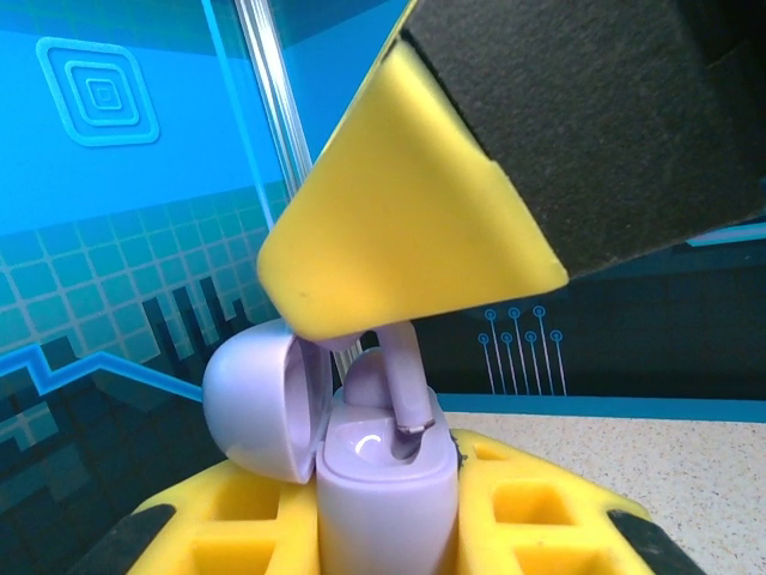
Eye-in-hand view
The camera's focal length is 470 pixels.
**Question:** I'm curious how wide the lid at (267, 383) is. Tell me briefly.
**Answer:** About 20mm, judging by the image.

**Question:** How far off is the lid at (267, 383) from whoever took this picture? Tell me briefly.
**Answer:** The depth is 59mm.

